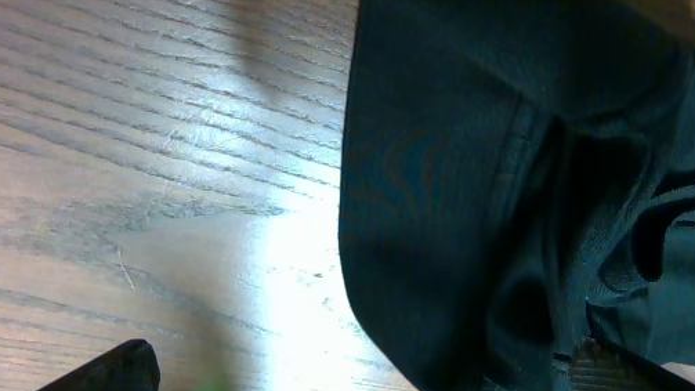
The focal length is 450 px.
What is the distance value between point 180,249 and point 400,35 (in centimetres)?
12.1

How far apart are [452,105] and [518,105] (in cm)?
2.3

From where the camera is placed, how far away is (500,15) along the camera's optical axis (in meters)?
0.135

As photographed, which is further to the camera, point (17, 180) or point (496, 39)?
point (17, 180)

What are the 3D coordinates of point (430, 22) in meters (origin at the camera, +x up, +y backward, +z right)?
(0.054, -0.139, 0.026)

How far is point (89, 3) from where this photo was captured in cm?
13.9

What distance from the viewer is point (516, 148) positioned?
0.522 ft

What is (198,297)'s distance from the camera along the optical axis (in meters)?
0.200

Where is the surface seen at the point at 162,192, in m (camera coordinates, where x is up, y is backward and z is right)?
(0.001, -0.173, -0.070)

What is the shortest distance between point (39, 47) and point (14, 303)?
0.382 feet

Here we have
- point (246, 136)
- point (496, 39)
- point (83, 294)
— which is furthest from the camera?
point (83, 294)

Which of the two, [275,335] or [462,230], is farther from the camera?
[275,335]

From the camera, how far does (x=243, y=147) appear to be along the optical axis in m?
0.165

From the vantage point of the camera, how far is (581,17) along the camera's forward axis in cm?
13.5

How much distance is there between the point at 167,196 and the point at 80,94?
1.77 inches

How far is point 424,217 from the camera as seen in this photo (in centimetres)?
17.6

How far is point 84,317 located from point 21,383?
0.060 metres

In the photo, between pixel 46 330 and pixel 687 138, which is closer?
pixel 687 138

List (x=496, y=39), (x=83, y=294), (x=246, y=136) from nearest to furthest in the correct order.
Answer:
(x=496, y=39) < (x=246, y=136) < (x=83, y=294)

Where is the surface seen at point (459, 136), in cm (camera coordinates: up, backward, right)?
(2.1, -15.8, 4.0)

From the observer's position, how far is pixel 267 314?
0.680 ft

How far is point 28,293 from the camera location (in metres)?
0.194

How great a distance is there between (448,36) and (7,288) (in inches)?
7.97
